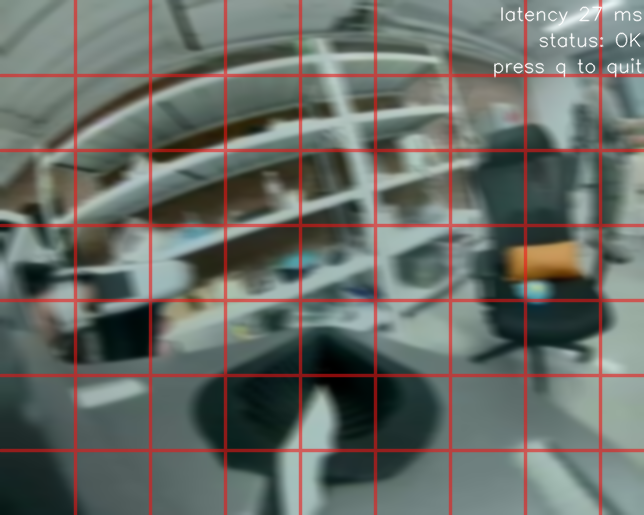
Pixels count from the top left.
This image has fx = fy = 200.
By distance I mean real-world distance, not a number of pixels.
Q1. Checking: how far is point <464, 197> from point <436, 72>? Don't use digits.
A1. One hundred fifty-three centimetres.

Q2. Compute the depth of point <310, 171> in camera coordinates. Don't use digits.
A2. One hundred fifty-eight centimetres.

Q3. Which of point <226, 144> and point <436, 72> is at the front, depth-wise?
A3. Point <226, 144>.

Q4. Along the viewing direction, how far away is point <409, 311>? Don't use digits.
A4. One hundred forty-eight centimetres.

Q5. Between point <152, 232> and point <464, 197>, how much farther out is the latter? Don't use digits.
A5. Ninety-eight centimetres.

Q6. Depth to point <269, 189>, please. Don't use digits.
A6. One hundred three centimetres.

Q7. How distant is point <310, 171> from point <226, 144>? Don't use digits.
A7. Eighty-four centimetres.

